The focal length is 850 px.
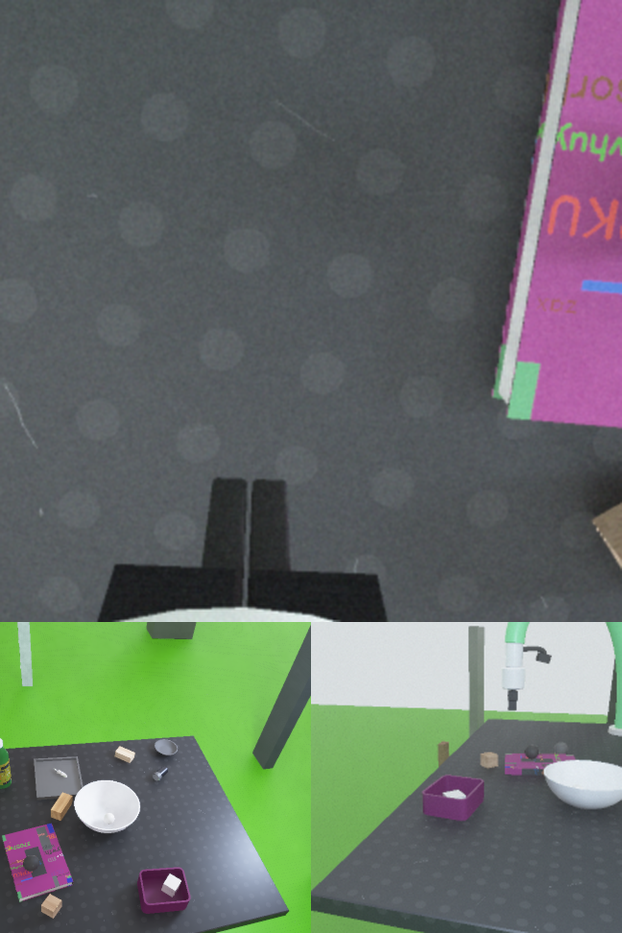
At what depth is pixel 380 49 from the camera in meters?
0.240

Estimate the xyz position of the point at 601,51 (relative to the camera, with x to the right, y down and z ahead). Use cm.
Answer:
(7.6, -6.8, 22.8)

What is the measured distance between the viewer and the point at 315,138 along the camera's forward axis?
0.805ft

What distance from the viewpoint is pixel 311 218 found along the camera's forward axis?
9.91 inches

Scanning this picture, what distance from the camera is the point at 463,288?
0.261 meters

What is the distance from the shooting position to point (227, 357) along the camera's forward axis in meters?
0.262

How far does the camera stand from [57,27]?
232mm

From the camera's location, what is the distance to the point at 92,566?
10.99 inches

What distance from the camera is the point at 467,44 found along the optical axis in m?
0.241

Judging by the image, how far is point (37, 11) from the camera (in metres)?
0.231
